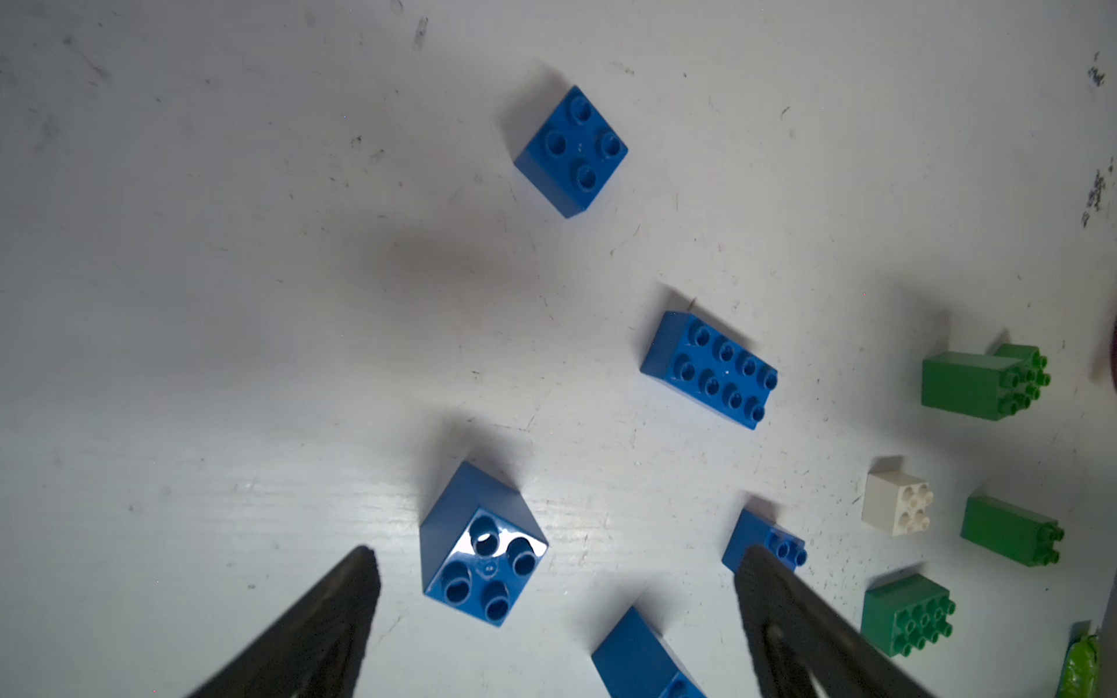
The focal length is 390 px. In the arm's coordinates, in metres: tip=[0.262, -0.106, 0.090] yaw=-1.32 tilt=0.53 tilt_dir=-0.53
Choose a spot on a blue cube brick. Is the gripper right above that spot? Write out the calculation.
Blue cube brick: pixel (483, 544)
Spot straight below the gripper: (484, 448)
Offset right in the image ≈ -0.009 m
Offset up in the image ≈ -0.017 m
Image right, in the arm's axes = (cos(yaw), sin(yaw)) = (cos(-1.32), sin(-1.32)) = (0.248, -0.969)
Image up, in the arm's axes = (-sin(yaw), cos(yaw)) = (0.969, 0.248)
Move = offset right × image right + offset up × image up = -0.009 × (0.248, -0.969) + (-0.017) × (0.969, 0.248) = (-0.019, 0.005) m
Goal = tip + move = (0.262, -0.106) + (-0.019, 0.005) = (0.243, -0.101) m
Distance to move = √((-0.019)² + 0.005²) = 0.01965 m
Lined up (within 0.02 m)? 0.01965 < 0.02, so yes
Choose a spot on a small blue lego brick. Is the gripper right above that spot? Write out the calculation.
Small blue lego brick: pixel (572, 156)
Spot straight below the gripper: (484, 448)
Offset right in the image ≈ 0.031 m
Offset up in the image ≈ 0.110 m
Image right, in the arm's axes = (cos(yaw), sin(yaw)) = (cos(-1.32), sin(-1.32)) = (0.248, -0.969)
Image up, in the arm's axes = (-sin(yaw), cos(yaw)) = (0.969, 0.248)
Move = offset right × image right + offset up × image up = 0.031 × (0.248, -0.969) + 0.110 × (0.969, 0.248) = (0.114, -0.003) m
Goal = tip + move = (0.262, -0.106) + (0.114, -0.003) = (0.376, -0.109) m
Distance to move = √(0.114² + (-0.003)²) = 0.114 m
Lined up (within 0.02 m)? 0.114 ≥ 0.02, so no
